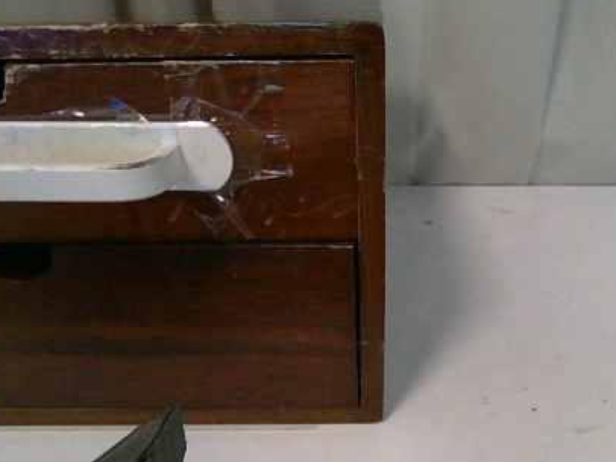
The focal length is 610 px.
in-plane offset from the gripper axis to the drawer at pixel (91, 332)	Left: 15.1 cm / down: 10.5 cm
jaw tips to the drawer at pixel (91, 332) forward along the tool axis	17.8 cm
